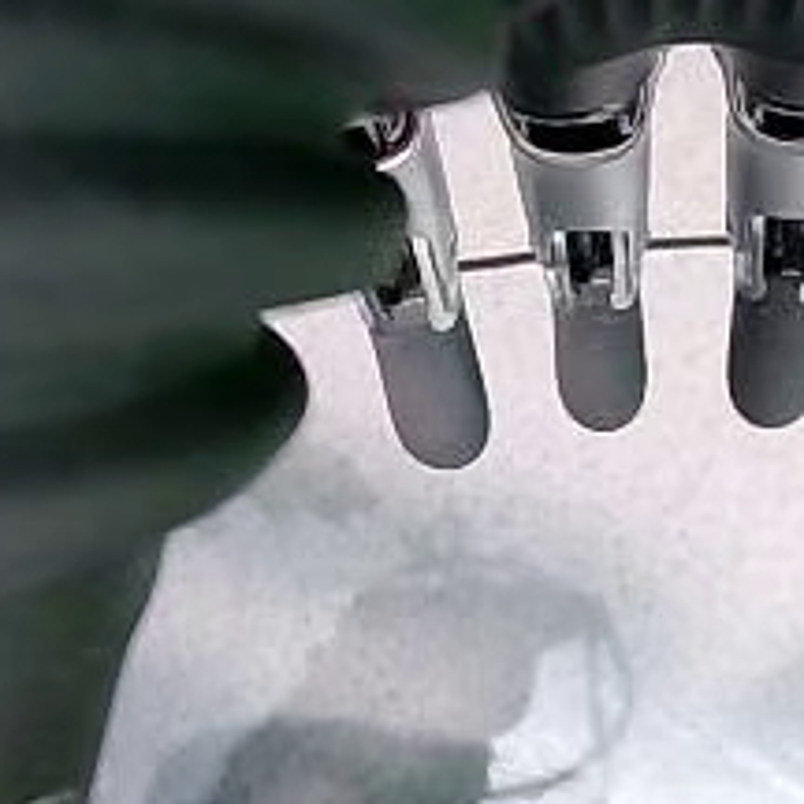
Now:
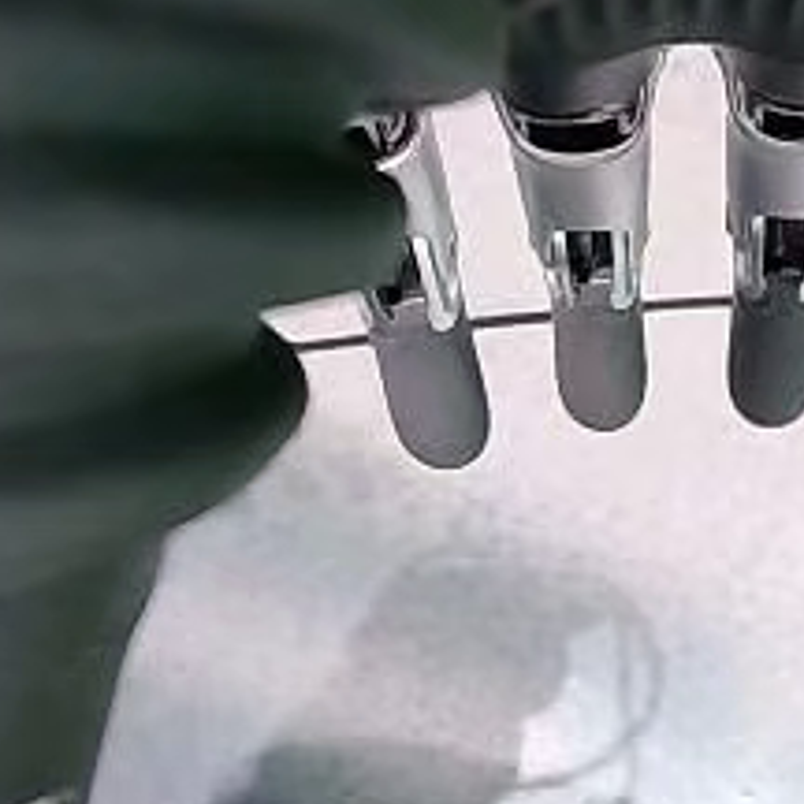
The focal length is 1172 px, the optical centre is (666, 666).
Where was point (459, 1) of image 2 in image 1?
on the gripper
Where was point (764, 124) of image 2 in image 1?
on the gripper
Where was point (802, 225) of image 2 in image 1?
on the gripper
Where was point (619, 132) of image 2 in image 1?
on the gripper
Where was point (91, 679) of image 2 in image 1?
on the gripper
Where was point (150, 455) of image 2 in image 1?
on the gripper
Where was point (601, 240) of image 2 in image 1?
on the gripper
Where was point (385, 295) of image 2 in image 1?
on the gripper
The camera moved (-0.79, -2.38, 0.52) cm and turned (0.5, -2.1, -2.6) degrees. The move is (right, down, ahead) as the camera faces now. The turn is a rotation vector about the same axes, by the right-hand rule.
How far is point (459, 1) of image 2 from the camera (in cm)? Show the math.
In image 1: it moves with the camera, so can't triangulate
Estimated depth ~ 5.3 cm
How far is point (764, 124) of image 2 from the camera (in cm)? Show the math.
In image 1: it moves with the camera, so can't triangulate
Estimated depth ~ 11.9 cm
